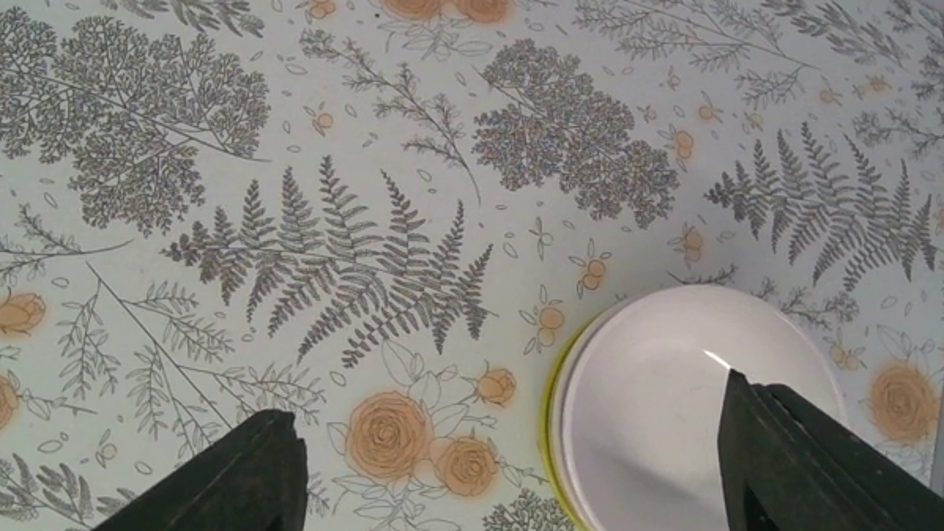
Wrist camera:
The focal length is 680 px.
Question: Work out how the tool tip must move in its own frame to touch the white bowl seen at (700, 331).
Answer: It's 7.9 centimeters to the right, 9.8 centimeters down and 16.4 centimeters forward.

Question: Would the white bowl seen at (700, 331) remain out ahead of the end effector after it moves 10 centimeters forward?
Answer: Yes

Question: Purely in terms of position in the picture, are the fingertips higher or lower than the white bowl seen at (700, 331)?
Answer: The fingertips are lower in the picture.

